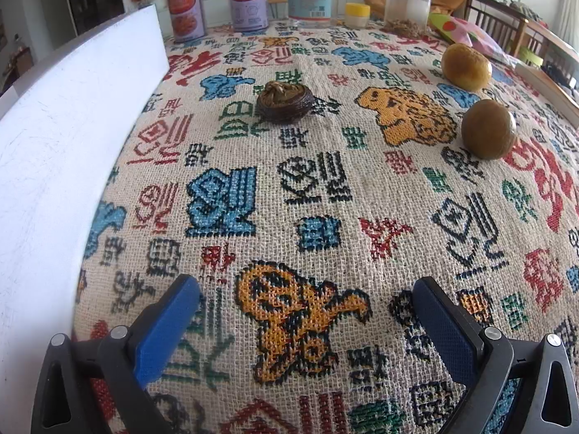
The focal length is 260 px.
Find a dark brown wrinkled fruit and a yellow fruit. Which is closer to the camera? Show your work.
Dark brown wrinkled fruit: pixel (284, 100), depth ≈ 16.9 cm
Yellow fruit: pixel (466, 66), depth ≈ 21.5 cm
Comparison: 16.9 < 21.5
Answer: dark brown wrinkled fruit
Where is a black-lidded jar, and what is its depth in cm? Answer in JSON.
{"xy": [408, 5], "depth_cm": 32.7}
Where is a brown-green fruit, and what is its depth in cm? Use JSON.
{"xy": [489, 134], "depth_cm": 14.8}
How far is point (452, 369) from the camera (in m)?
0.065
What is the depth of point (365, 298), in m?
0.108
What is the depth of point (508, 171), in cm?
16.2
